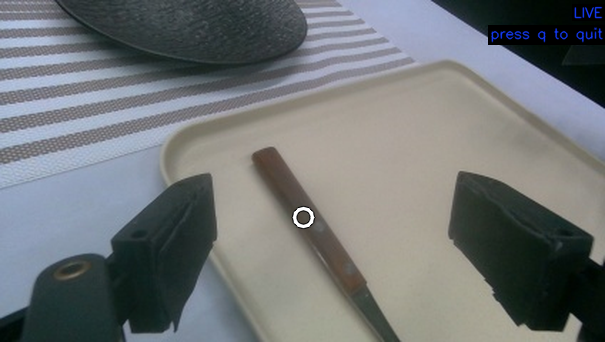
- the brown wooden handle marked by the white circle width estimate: 14 mm
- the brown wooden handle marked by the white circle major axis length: 98 mm
